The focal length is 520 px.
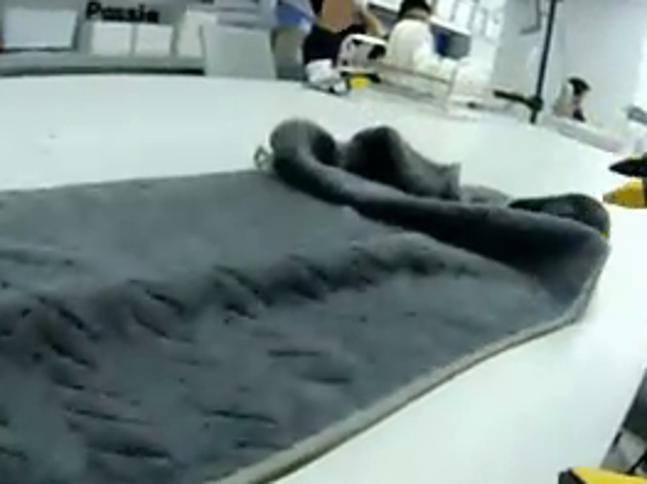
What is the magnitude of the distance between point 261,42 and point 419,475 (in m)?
2.15

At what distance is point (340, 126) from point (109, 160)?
1.639 ft

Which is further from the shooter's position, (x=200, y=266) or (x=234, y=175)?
(x=234, y=175)

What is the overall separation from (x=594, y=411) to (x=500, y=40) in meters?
5.86

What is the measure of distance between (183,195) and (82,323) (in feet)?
0.68

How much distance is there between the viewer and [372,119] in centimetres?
107.0

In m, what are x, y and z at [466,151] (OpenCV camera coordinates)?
(0.262, -0.165, 0.920)

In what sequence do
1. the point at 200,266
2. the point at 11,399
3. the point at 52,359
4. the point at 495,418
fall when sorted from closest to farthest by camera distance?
1. the point at 11,399
2. the point at 52,359
3. the point at 495,418
4. the point at 200,266

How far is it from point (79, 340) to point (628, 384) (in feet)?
1.01

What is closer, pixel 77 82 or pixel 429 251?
pixel 429 251

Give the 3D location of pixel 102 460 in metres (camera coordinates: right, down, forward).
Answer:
(-0.074, 0.074, 0.154)

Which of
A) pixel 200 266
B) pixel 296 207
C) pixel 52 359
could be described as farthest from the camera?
pixel 296 207

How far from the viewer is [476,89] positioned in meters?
1.48

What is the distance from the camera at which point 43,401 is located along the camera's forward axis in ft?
0.55

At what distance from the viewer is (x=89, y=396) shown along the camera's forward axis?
0.18 m

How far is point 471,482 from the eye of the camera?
186 millimetres

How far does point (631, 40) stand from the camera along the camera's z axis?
498.0 centimetres

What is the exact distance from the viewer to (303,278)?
0.29 m

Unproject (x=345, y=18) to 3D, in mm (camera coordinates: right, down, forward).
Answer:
(126, -1087, 2381)

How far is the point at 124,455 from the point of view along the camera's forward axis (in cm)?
15.9

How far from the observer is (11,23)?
1.94 metres

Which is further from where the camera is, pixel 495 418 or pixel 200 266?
pixel 200 266

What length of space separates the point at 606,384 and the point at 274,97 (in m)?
1.00
